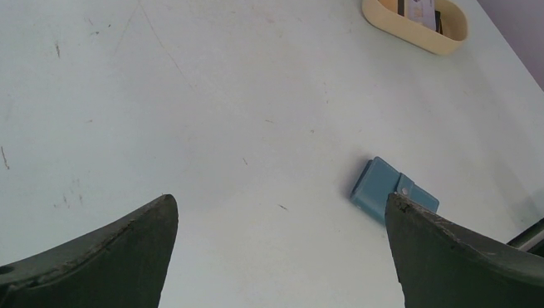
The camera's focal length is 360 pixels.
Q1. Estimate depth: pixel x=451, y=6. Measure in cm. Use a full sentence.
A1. The range from the camera to pixel x=451, y=6 is 62.4cm.

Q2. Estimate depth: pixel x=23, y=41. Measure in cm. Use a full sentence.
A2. The range from the camera to pixel x=23, y=41 is 40.9cm.

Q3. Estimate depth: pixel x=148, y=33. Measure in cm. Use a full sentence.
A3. The range from the camera to pixel x=148, y=33 is 46.1cm.

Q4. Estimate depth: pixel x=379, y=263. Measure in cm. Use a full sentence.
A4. The range from the camera to pixel x=379, y=263 is 42.2cm.

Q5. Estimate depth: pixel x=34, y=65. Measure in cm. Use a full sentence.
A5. The range from the camera to pixel x=34, y=65 is 40.0cm.

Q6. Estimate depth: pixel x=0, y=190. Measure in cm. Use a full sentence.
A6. The range from the camera to pixel x=0, y=190 is 34.1cm.

